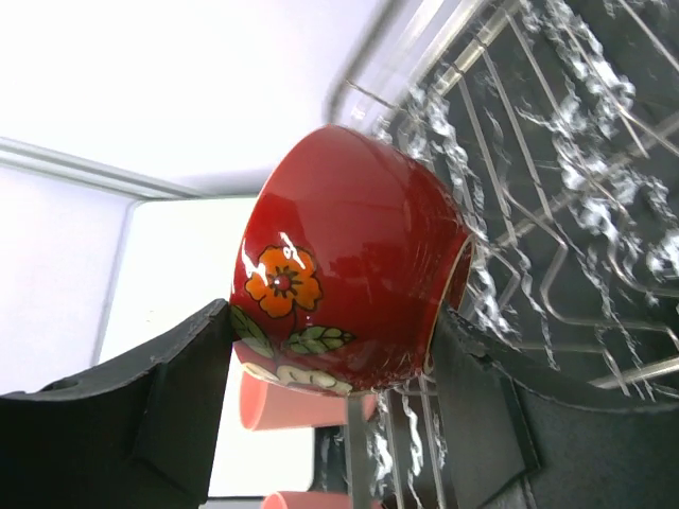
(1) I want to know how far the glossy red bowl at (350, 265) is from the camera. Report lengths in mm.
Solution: 126 millimetres
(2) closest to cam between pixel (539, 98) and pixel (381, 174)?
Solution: pixel (381, 174)
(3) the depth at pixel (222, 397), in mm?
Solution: 130 millimetres
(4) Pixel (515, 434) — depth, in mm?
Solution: 80 millimetres
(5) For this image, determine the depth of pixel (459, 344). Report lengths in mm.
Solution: 115 millimetres
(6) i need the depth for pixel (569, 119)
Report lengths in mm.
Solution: 298 millimetres
